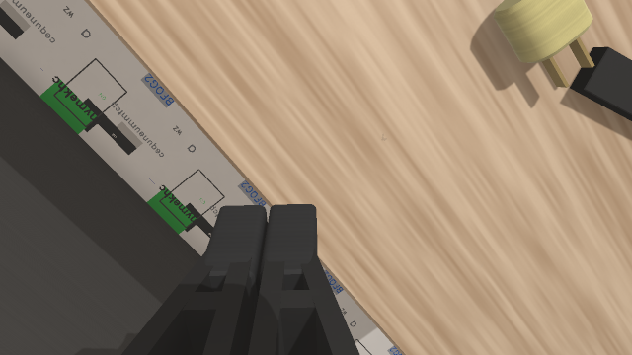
The surface at (200, 97) closer than 3 inches to the lens? Yes or no?
No.

Hey, which is nearer the camera, the surface at (240, 184) or the surface at (387, 170)?
The surface at (387, 170).

What's the distance from my viewpoint to the surface at (31, 239)? Spell it out.
Twenty-one inches.

Could you estimate how much farther the surface at (478, 320) is from the camera than the surface at (327, 24)? Spell it out.
Two inches.

How far is the plug at (545, 32) away from the surface at (327, 24)? Spell it out.
Three inches.

